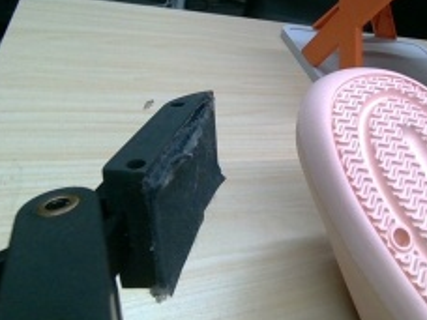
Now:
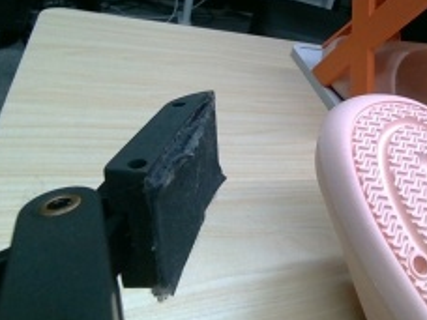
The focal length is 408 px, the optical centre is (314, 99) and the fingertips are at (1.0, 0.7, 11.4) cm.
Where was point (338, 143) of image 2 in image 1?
[317, 116]
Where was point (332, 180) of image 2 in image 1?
[311, 154]
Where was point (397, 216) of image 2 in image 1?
[378, 189]
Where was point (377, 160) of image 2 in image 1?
[357, 132]
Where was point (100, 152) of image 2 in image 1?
[82, 136]
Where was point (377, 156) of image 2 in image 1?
[358, 128]
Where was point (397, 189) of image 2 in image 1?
[378, 162]
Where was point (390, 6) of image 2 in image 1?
out of view
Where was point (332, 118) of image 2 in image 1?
[312, 92]
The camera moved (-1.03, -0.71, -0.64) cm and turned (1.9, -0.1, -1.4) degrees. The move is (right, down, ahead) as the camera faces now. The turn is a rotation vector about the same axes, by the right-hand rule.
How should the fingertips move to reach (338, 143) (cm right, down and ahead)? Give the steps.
Match in image 1: (317, 116)
Lens distortion: small
Without the rotation = (317, 116) rotated by (-1.9, 0.1, 1.4) degrees = (317, 130)
Disparity in x = 317 - 338 = -21 px
Pixels from centre = 317 - 314 = 3 px
Depth = (focal length * move right - pixels from centre * move ahead) / disparity = (408 * (-1.03) - 3 * (-0.64)) / (-21) = (-420.24 - (-1.92)) / (-21) = -418.32 / (-21) = 19.9 cm
Right of the camera = (x - centre x) * depth / focal length = (338 - 314) * 19.9 / 408 = 1.2 cm
Down from the camera = (y - centre y) * depth / focal length = (143 - 99) * 19.9 / 408 = 2.1 cm
From the fingertips = (right, down, depth) - fingertips = (1.2, 2.1, 19.9) - (1.0, 0.7, 11.4) = (0.2, 1.4, 8.5) cm
If I closed now, would that point be between the fingertips? no
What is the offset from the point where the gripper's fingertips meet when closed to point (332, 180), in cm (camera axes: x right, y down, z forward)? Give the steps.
Match in image 1: (311, 154)
Lens distortion: small
Without the rotation = (311, 154) rotated by (-1.9, 0.1, 1.4) degrees = (310, 168)
Disparity in x = 310 - 332 = -22 px
Pixels from centre = 310 - 314 = -4 px
Depth = (focal length * move right - pixels from centre * move ahead) / disparity = (408 * (-1.03) - (-4) * (-0.64)) / (-22) = (-420.24 - 2.56) / (-22) = -422.8 / (-22) = 19.2 cm
Right of the camera = (x - centre x) * depth / focal length = (332 - 314) * 19.2 / 408 = 0.8 cm
Down from the camera = (y - centre y) * depth / focal length = (180 - 99) * 19.2 / 408 = 3.8 cm
From the fingertips = (right, down, depth) - fingertips = (0.8, 3.8, 19.2) - (1.0, 0.7, 11.4) = (-0.2, 3.1, 7.8) cm
If I closed now, would that point be between the fingertips? no
